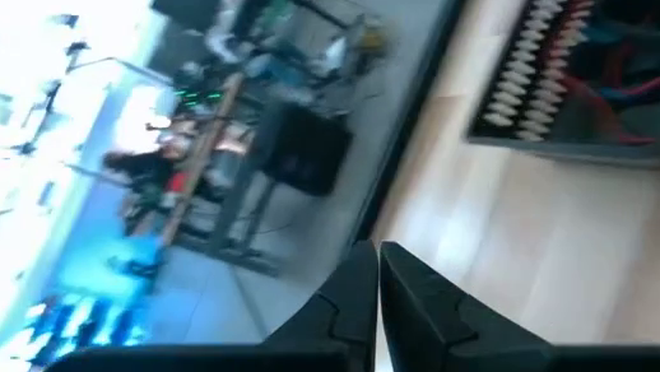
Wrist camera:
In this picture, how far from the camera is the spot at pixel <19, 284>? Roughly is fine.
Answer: 3.3 m.
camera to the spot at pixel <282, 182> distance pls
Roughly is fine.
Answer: 2.6 m.
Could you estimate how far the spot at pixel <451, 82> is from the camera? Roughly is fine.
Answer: 0.4 m.
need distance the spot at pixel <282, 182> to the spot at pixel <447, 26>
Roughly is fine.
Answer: 2.2 m.
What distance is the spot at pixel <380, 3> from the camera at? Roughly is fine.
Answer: 3.2 m.
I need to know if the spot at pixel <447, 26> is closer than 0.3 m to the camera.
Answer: No.
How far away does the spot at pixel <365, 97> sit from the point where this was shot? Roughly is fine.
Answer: 2.8 m.
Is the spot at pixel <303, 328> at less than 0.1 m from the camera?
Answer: Yes.
